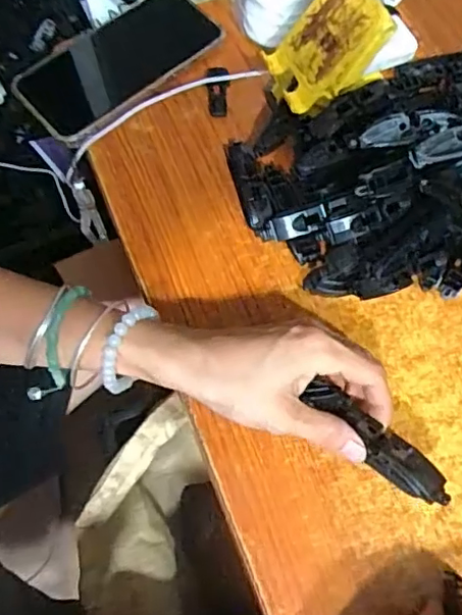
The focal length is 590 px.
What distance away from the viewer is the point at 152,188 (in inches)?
17.62

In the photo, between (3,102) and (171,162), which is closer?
(171,162)

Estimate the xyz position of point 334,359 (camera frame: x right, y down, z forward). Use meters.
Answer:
(0.056, 0.028, 0.330)

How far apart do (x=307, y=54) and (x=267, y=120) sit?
0.057 meters

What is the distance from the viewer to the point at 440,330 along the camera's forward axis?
0.410 m

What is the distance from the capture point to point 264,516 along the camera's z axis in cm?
36.5

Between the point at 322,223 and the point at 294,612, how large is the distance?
0.228 metres

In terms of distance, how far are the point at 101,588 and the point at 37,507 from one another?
0.388m

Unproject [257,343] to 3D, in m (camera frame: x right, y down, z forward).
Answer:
(0.014, 0.019, 0.332)

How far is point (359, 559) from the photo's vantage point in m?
0.358

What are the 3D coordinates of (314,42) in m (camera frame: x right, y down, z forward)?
(0.061, -0.194, 0.421)

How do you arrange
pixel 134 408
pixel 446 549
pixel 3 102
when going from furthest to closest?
pixel 3 102 → pixel 134 408 → pixel 446 549

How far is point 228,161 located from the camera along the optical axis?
443 mm

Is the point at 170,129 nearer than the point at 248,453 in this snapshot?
No

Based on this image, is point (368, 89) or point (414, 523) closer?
point (414, 523)

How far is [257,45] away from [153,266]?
8.60 inches

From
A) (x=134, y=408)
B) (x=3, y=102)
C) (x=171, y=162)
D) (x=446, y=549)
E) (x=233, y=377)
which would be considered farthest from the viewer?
(x=3, y=102)

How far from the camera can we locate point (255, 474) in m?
0.373

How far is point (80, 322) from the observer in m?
0.370

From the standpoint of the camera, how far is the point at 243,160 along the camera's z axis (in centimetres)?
44.0

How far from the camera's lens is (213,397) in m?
0.328

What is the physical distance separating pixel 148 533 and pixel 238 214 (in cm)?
36.6

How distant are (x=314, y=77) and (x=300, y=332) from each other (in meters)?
0.205
